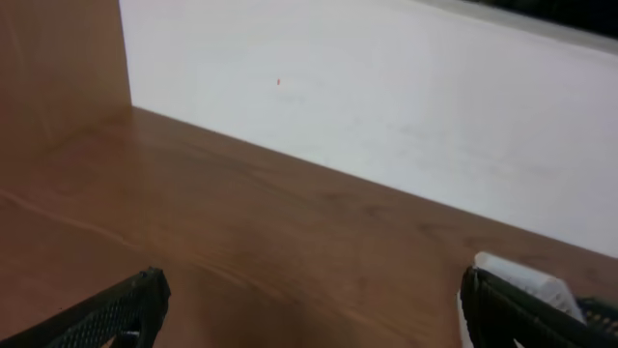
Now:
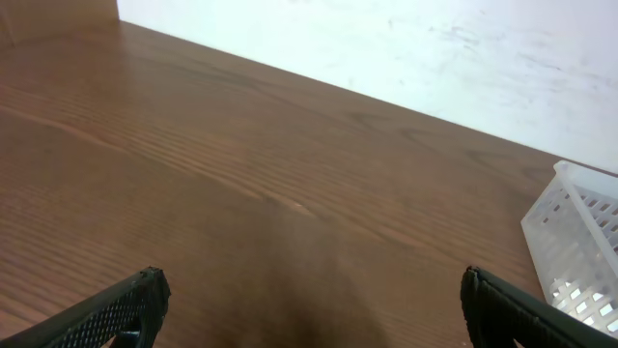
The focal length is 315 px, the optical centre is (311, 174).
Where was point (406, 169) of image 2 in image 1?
[367, 249]
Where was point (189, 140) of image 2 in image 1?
[191, 234]
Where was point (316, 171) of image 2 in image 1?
[292, 257]
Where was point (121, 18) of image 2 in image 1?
[133, 104]
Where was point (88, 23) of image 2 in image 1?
[106, 114]
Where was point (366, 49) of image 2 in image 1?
[339, 137]
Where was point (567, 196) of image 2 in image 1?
hidden
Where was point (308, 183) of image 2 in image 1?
[285, 269]
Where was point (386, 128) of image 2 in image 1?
[355, 206]
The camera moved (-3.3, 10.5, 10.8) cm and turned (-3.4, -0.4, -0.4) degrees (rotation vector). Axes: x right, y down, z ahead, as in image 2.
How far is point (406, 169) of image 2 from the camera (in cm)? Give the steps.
In image 1: (367, 249)
Lens distortion: small
Corrected for the turn = (367, 249) rotated by (3.4, 0.4, 0.4) degrees = (368, 230)
Parallax in y = 230 - 169 = 61 px
Pixels from centre = 230 - 174 = 56 px
Depth = (focal length * move down - pixels from centre * move ahead) / parallax = (315 * 10.5 - 56 * 10.8) / 61 = (3307.5 - 604.8) / 61 = 2702.7 / 61 = 44.3 cm
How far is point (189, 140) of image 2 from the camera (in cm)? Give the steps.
In image 1: (191, 234)
Lens distortion: small
Corrected for the turn = (191, 234) rotated by (3.4, 0.4, 0.4) degrees = (194, 214)
Parallax in y = 214 - 140 = 74 px
Pixels from centre = 214 - 174 = 40 px
Depth = (focal length * move down - pixels from centre * move ahead) / parallax = (315 * 10.5 - 40 * 10.8) / 74 = (3307.5 - 432) / 74 = 2875.5 / 74 = 38.9 cm
